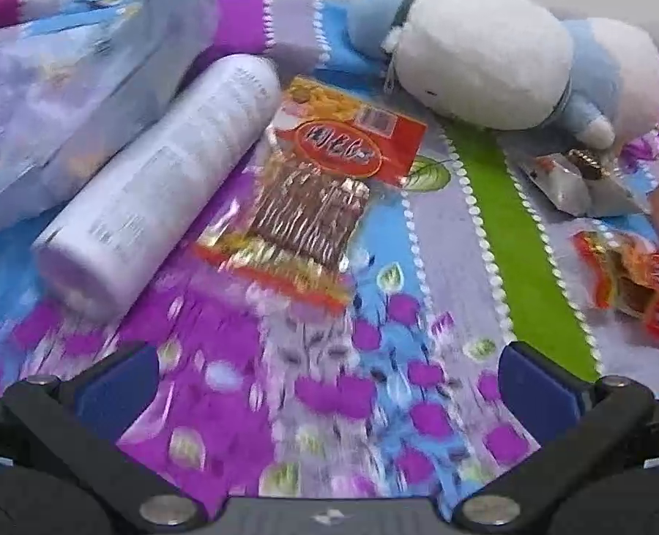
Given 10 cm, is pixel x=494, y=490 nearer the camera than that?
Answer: Yes
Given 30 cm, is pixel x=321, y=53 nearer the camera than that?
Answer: No
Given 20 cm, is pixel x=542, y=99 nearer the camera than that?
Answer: No
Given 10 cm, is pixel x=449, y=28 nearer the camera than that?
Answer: No
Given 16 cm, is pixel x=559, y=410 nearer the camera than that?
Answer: Yes
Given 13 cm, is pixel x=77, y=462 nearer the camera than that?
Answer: Yes
